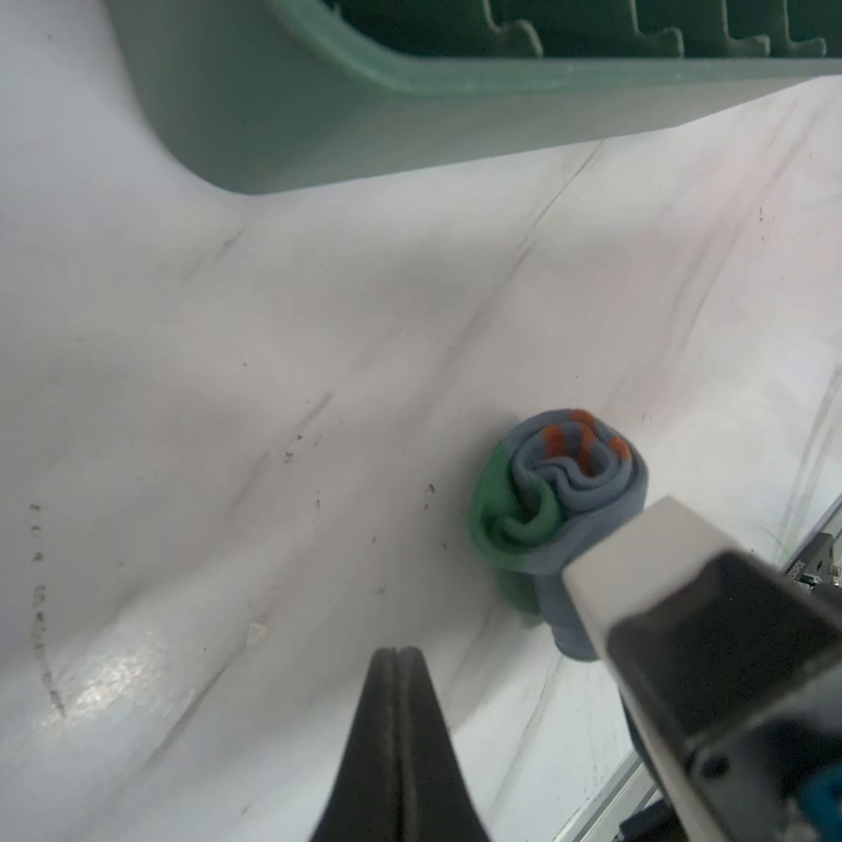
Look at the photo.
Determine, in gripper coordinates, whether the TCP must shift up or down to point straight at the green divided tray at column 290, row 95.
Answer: Go up.
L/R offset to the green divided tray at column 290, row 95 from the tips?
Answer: Maybe 1.6 cm to the left.
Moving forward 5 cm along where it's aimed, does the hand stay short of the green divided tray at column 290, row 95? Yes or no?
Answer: no
